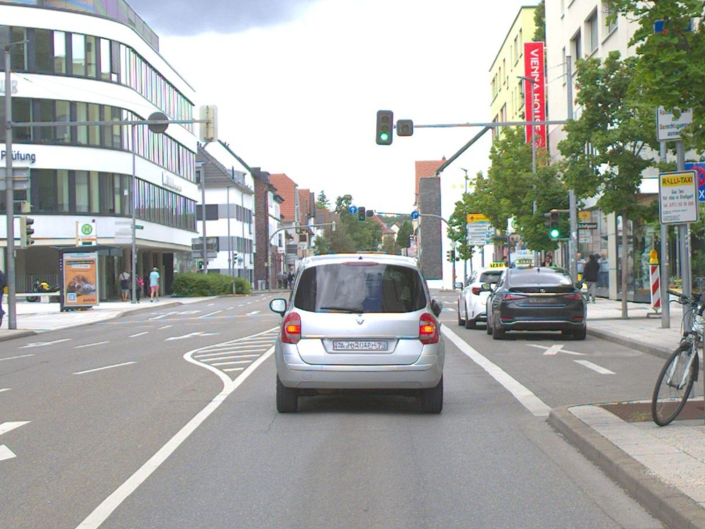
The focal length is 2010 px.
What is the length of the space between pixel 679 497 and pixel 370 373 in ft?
23.2

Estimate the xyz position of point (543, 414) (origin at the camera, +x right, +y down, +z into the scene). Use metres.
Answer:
(1.89, 1.48, 19.85)

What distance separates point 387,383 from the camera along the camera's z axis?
18.8 meters

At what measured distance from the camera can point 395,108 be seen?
5988 cm

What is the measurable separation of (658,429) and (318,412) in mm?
4636

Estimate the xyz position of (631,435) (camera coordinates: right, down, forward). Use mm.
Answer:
(2230, 1357, 15999)

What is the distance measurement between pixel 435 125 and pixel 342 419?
41.6 meters

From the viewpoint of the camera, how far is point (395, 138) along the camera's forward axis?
5999 cm

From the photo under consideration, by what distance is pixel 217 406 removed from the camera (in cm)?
2073

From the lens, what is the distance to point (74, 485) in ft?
44.5

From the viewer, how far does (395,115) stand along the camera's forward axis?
59910 millimetres

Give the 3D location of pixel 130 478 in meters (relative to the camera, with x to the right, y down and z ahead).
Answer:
(-1.54, 1.47, 13.93)

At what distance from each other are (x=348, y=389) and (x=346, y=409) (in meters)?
1.20

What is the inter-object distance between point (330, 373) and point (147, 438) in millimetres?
2386

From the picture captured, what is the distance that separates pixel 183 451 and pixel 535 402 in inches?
259

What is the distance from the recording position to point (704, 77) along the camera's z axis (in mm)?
17395

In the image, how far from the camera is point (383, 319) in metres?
18.9

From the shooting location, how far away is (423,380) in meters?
18.9
